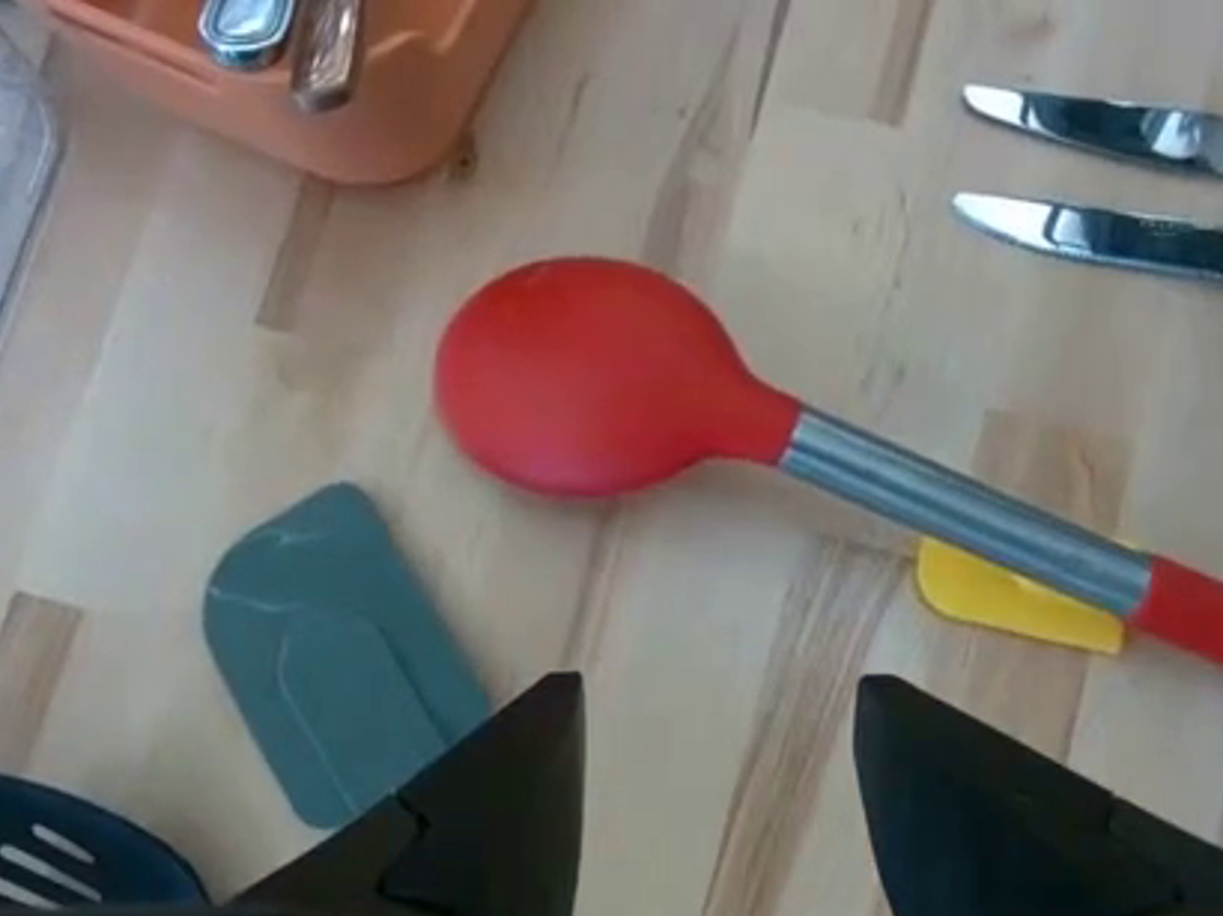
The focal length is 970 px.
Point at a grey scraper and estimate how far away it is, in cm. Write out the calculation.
Pixel: (344, 645)
Edges: (240, 712), (428, 597)
Size in pixels = √((428 − 240)² + (712 − 597)²) = 220 px
Physical size ≈ 6.2 cm
Depth = focal length × physical size ÷ size in pixels = 970 × 6.2 ÷ 220 = 27.3 cm
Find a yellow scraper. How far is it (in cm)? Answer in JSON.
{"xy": [1015, 598], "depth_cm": 26.9}
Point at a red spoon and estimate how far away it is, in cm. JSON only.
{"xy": [598, 377], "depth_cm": 25.1}
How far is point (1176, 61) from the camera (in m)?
0.29
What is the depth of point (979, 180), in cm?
29.2
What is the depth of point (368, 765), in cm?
26.6
